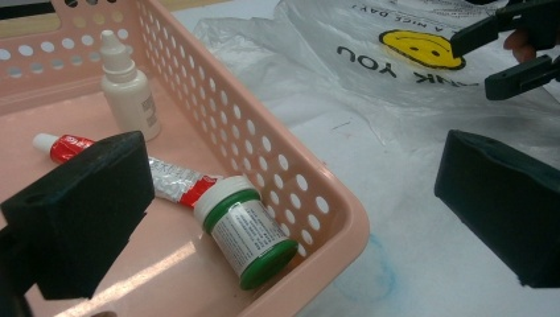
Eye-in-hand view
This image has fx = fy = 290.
[request] Can I get the width of the white dropper bottle at pixel (124, 85) in centimetres? Tell me briefly.
[reply] Somewhere near 3.0 cm.
[request] How far do you reckon the white dropper bottle at pixel (124, 85) is from the green-lidded jar at pixel (258, 247) in centimetres? Tell me briefly.
[reply] Looks like 14.4 cm.
[request] What's the distance to the pink basket at pixel (169, 278) from the camera position in centimetres? Answer in a sentence.
[reply] I'd estimate 16.9 cm.
[request] In terms of depth, which comes first from the camera: the green-lidded jar at pixel (258, 247) or the white dropper bottle at pixel (124, 85)? Answer in a sentence.
[reply] It looks like the green-lidded jar is nearer.
